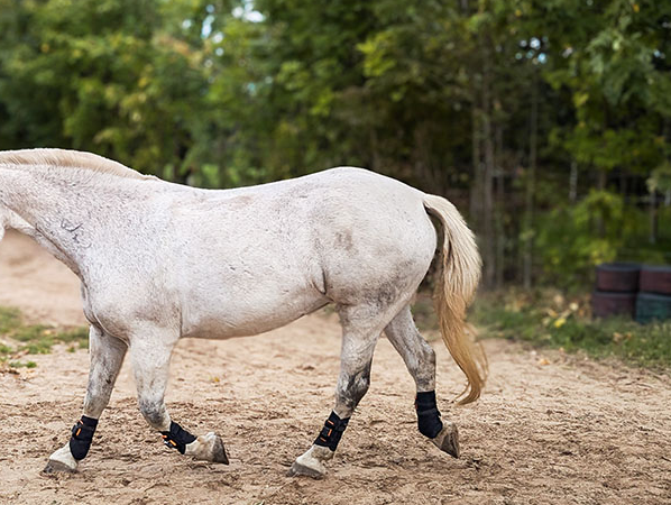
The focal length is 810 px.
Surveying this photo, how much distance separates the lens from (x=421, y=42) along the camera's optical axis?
10.5 m

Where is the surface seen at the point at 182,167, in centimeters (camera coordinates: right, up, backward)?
(-312, 173, -1640)

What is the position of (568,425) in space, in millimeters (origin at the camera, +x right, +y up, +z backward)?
(1511, -1125, -5241)

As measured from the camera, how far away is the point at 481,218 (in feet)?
36.2

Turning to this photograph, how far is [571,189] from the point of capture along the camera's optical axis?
10383 millimetres

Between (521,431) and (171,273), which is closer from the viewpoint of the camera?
(171,273)

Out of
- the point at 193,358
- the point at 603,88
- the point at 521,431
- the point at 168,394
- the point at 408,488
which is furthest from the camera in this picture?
the point at 603,88

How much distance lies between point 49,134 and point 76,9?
4671mm

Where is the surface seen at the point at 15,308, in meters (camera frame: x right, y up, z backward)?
(-3.84, -0.67, -9.68)

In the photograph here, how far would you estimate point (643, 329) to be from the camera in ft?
25.8

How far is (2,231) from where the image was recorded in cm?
433

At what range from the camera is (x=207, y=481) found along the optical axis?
13.9 ft

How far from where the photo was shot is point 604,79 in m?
8.69

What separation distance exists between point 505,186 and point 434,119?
4.48 feet

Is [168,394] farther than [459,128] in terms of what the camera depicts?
No

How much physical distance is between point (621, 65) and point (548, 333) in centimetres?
285

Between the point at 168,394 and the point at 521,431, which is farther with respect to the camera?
the point at 168,394

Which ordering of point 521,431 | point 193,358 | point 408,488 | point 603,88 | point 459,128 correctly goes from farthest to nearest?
point 459,128 → point 603,88 → point 193,358 → point 521,431 → point 408,488

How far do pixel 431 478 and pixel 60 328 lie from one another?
5578 mm

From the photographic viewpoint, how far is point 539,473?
14.3 feet

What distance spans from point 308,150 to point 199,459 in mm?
8764

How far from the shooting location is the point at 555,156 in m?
10.7

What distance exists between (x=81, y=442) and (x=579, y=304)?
6.69 meters
